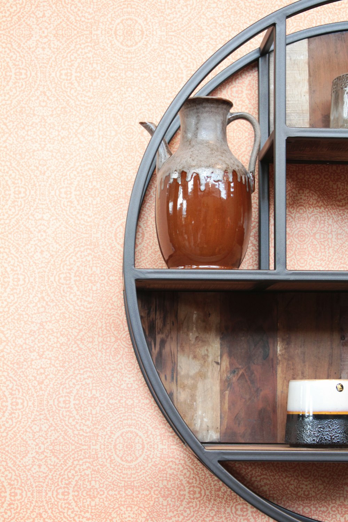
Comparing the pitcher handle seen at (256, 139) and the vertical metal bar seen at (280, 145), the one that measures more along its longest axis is the vertical metal bar.
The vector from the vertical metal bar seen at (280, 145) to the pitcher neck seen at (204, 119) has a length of 10.2cm.
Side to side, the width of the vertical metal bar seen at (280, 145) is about 1.3cm.
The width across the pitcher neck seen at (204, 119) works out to 6.3cm.
